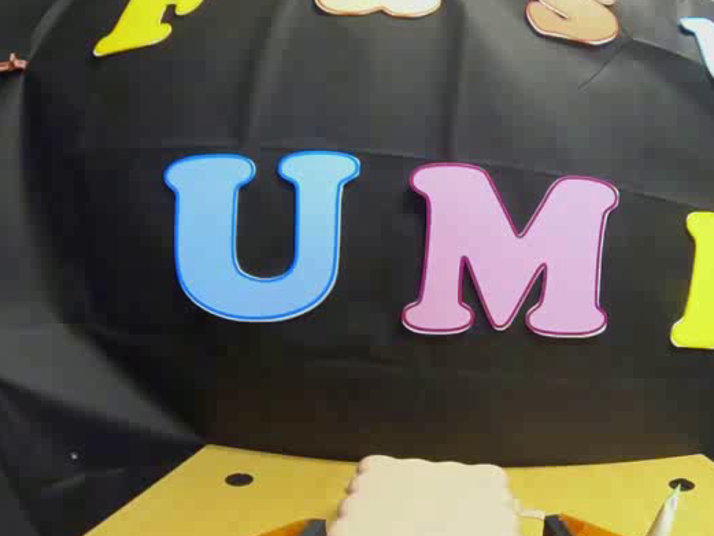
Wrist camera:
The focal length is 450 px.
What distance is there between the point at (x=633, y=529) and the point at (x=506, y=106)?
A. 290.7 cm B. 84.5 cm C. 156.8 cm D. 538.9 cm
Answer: B. 84.5 cm
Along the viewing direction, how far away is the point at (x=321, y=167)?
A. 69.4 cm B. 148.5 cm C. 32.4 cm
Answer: A. 69.4 cm
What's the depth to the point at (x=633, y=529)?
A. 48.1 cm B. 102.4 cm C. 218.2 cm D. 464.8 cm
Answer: A. 48.1 cm
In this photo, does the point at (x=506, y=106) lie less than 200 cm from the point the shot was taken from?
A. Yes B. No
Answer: A. Yes
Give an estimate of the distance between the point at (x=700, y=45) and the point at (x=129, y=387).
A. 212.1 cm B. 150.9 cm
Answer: B. 150.9 cm
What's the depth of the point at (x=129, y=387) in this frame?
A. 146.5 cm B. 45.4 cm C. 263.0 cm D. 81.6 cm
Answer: D. 81.6 cm
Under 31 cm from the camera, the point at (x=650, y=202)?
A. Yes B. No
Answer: B. No
